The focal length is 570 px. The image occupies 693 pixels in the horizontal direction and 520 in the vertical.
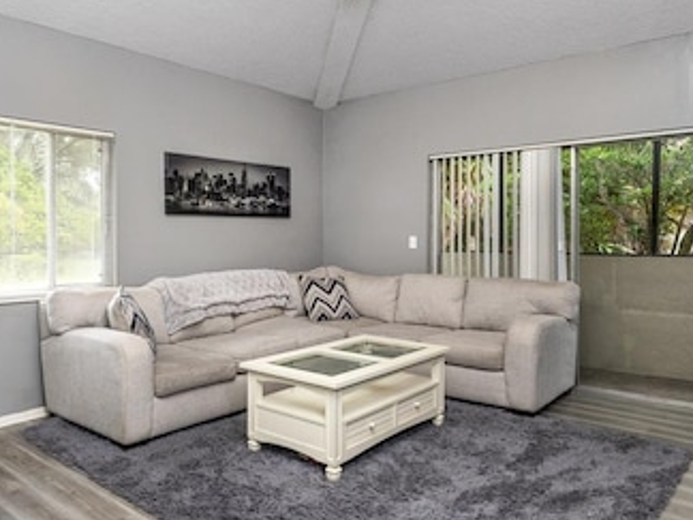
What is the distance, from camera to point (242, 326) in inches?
179

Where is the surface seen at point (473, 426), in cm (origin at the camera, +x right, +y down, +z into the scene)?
(75, 101, 365)

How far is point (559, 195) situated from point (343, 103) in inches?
92.4

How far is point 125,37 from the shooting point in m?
3.84

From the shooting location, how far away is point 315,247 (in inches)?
239

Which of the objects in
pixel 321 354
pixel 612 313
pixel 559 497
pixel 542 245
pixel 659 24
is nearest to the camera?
pixel 559 497

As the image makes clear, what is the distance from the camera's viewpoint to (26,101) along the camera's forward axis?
3.48 m

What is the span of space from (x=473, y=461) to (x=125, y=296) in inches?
91.9

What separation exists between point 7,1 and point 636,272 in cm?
573

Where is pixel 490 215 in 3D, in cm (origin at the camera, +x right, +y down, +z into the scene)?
(122, -41, 517)

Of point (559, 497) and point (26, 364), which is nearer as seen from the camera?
point (559, 497)

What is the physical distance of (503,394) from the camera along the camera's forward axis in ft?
13.1

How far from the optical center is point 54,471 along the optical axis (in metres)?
2.79

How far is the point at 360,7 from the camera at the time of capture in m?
3.77

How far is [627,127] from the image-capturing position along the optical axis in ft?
14.7

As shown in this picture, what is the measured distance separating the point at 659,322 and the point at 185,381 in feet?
14.7

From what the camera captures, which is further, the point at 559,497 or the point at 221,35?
the point at 221,35

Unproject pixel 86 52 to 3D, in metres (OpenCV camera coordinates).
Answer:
(-1.86, -1.48, 3.79)

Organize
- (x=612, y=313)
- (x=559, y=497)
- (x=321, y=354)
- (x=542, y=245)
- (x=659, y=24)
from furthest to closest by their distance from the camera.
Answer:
1. (x=612, y=313)
2. (x=542, y=245)
3. (x=659, y=24)
4. (x=321, y=354)
5. (x=559, y=497)

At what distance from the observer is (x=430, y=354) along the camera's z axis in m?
3.50

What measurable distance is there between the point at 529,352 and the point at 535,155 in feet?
6.02

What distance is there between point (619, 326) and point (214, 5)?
4.71 meters

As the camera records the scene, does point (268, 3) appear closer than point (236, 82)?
Yes
